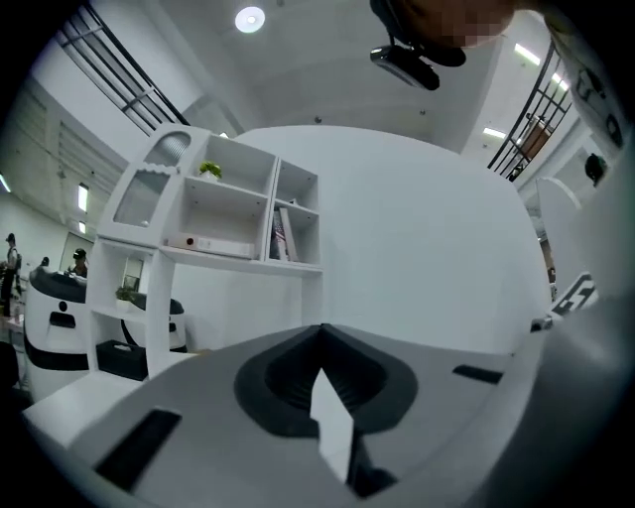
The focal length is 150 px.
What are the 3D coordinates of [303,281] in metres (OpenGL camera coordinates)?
(-0.081, -0.147, -0.811)

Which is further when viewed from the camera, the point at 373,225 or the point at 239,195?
the point at 373,225

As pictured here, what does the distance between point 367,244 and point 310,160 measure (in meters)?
0.84

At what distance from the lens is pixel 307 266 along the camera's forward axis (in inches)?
25.23

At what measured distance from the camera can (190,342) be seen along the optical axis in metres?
0.87

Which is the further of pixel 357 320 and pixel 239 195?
pixel 357 320

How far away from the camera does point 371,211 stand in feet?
2.94

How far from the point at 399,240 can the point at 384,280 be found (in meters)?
0.25

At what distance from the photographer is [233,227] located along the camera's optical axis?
0.67 metres

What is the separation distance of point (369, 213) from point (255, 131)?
174.6 cm

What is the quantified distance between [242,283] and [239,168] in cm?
74.1

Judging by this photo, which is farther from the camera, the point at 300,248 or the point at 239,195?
the point at 300,248

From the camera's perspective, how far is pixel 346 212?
0.93 meters

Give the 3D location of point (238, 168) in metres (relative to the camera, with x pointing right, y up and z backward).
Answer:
(-0.418, 0.459, -0.672)

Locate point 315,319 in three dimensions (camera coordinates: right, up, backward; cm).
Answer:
(-1.3, -31.0, -67.3)

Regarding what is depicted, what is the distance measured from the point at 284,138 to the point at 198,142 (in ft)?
3.59

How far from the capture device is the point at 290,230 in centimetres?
64.0

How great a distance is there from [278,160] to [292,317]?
2.944 ft

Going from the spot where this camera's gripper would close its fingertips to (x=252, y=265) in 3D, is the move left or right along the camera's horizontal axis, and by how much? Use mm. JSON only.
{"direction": "left", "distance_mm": 254}

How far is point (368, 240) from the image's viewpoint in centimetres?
85.9

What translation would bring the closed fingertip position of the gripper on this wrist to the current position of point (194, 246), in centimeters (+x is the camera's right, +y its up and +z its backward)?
(-41.0, 8.0, -29.9)

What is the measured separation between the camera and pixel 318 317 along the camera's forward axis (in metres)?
0.65

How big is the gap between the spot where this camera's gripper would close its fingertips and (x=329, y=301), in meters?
0.77

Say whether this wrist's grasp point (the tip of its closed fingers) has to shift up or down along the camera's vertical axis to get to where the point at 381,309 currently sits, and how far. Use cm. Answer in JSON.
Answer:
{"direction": "down", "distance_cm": 24.8}

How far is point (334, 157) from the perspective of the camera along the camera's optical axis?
3.512 ft
